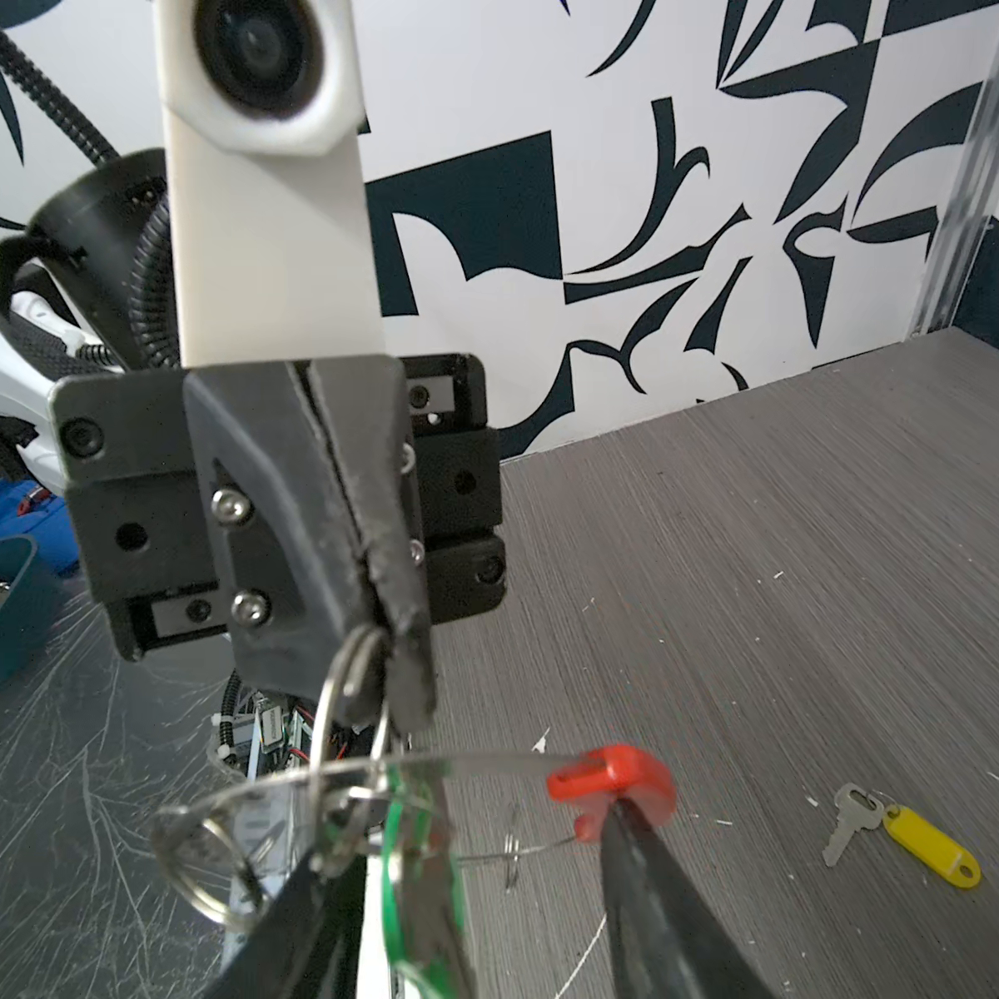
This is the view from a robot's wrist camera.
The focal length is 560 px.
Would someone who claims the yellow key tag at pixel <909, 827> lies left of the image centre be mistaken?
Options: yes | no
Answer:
yes
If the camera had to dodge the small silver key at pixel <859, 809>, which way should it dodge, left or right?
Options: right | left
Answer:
left
